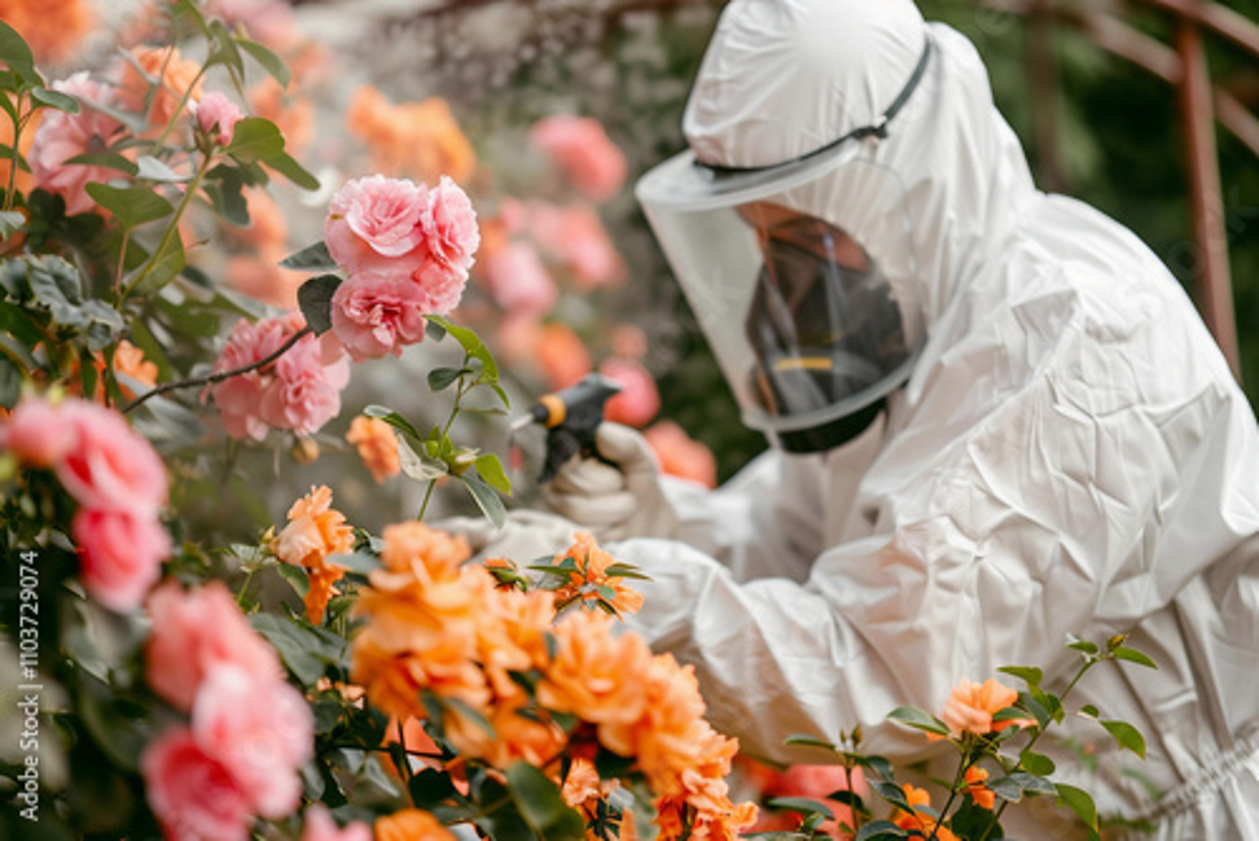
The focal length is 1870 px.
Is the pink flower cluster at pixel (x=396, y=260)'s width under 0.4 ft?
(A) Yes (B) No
(A) Yes
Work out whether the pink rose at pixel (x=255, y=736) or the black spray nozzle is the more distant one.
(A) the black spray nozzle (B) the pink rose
(A) the black spray nozzle
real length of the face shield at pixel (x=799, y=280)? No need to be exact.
1 ft
